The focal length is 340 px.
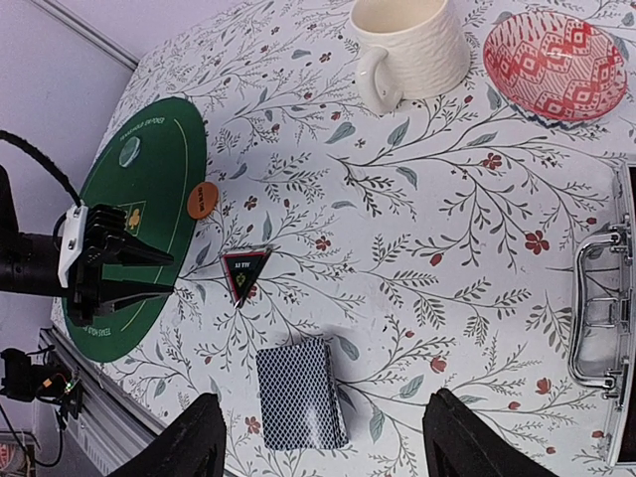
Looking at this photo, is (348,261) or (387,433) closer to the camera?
(387,433)

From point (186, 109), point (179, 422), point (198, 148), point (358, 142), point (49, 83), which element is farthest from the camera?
point (49, 83)

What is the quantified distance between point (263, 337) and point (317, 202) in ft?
0.447

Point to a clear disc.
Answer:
(130, 151)

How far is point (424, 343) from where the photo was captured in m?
0.235

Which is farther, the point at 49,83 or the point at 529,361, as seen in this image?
the point at 49,83

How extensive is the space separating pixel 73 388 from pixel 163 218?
0.363 metres

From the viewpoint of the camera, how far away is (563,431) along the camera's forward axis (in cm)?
16.5

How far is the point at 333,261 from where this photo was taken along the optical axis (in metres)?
0.291

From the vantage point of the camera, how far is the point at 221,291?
0.345 m

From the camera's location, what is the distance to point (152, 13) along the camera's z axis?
58.1 centimetres

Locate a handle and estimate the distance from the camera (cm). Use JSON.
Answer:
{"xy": [579, 308], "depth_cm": 17.8}

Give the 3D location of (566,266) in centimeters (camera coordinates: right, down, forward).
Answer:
(17.8, 2.2, 19.8)

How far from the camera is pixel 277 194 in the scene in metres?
0.344

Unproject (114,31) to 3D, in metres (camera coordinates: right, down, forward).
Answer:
(-0.516, -0.516, 0.635)

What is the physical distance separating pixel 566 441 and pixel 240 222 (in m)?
0.360

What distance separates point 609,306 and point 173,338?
0.425 metres

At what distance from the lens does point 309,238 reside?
1.018 feet

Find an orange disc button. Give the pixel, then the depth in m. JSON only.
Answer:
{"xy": [203, 200], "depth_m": 0.394}

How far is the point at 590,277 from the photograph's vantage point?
186mm
